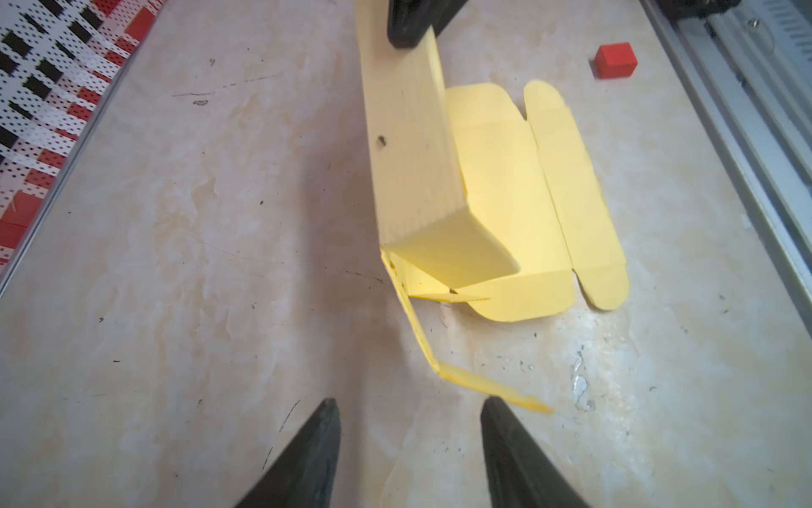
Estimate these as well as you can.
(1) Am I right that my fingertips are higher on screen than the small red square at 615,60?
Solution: No.
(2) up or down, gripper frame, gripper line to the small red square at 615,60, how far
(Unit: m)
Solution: Up: 0.119 m.
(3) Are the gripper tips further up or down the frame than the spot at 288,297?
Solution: Down.
